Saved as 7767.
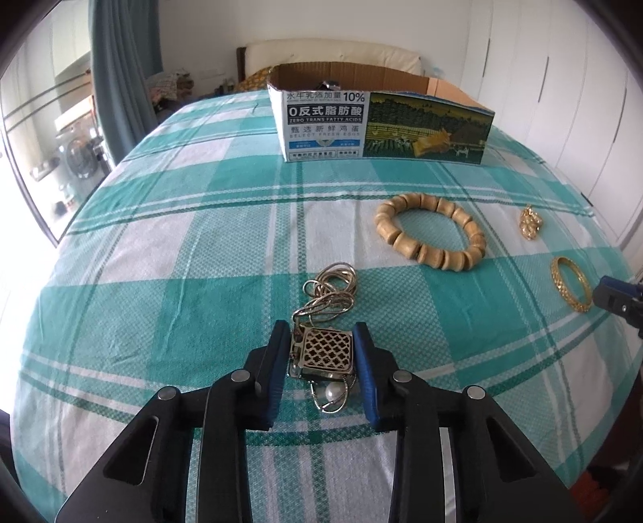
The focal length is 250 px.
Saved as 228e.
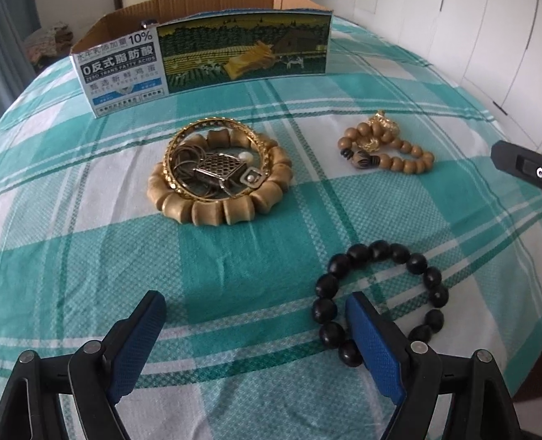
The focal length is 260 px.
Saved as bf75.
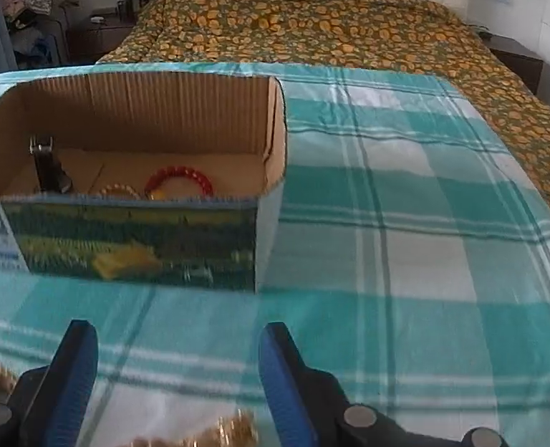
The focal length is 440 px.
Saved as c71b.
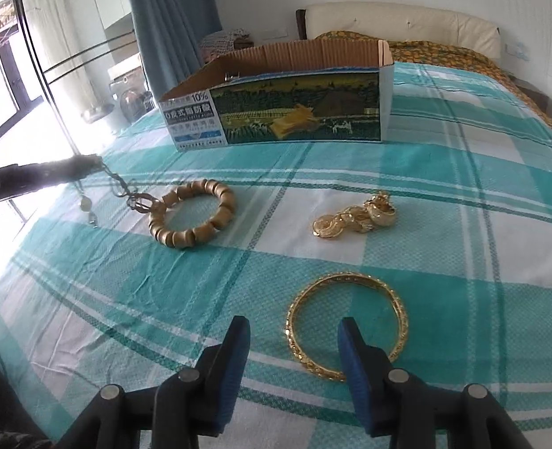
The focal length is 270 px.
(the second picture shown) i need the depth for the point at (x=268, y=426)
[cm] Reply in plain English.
The z-distance from the camera to the point at (x=268, y=426) is 8.3 centimeters.

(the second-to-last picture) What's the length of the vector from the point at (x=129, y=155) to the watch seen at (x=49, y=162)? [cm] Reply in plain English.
The actual distance between the point at (x=129, y=155) and the watch seen at (x=49, y=162) is close to 11.8 centimeters.

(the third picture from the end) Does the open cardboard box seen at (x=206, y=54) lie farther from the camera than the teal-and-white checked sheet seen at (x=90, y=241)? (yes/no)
Yes

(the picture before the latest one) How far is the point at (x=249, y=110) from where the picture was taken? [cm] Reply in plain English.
The distance from the camera to the point at (x=249, y=110) is 43.8 centimeters.

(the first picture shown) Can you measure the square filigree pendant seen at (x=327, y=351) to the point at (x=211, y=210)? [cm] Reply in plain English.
As the crow flies, the square filigree pendant seen at (x=327, y=351) to the point at (x=211, y=210) is 15.4 centimeters.

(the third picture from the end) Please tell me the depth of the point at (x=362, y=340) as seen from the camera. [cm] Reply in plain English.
The point at (x=362, y=340) sits 9.2 centimeters from the camera.

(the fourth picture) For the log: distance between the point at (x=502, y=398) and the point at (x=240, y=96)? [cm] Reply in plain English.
The 3D distance between the point at (x=502, y=398) and the point at (x=240, y=96) comes to 34.2 centimeters.

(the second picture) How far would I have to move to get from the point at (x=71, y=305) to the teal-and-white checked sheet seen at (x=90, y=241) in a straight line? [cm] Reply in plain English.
From the point at (x=71, y=305) to the teal-and-white checked sheet seen at (x=90, y=241) it is 4.2 centimeters.

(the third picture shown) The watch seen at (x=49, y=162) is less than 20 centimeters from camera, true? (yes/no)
No

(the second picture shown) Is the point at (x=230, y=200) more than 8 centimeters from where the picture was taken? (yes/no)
Yes

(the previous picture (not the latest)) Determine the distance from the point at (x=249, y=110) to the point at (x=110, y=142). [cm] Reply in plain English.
The vector from the point at (x=249, y=110) to the point at (x=110, y=142) has a length of 16.1 centimeters.

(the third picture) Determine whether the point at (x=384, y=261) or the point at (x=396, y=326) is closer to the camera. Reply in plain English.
For the point at (x=384, y=261) versus the point at (x=396, y=326), closer to the camera is the point at (x=396, y=326).

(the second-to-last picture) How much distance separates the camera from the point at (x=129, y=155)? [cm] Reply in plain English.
The camera is separated from the point at (x=129, y=155) by 46.2 centimeters.

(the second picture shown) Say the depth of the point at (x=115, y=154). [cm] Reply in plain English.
The point at (x=115, y=154) is at a depth of 17.6 centimeters.

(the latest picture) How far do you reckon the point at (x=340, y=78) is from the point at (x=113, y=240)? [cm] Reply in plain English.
Between the point at (x=340, y=78) and the point at (x=113, y=240), the distance is 27.9 centimeters.

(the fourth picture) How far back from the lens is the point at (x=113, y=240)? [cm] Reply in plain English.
The point at (x=113, y=240) has a depth from the camera of 24.8 centimeters.

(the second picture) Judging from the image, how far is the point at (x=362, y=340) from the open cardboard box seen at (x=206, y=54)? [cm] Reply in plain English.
The distance from the point at (x=362, y=340) to the open cardboard box seen at (x=206, y=54) is 26.1 centimeters.

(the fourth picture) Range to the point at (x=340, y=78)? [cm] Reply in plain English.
The point at (x=340, y=78) has a depth from the camera of 23.4 centimeters.

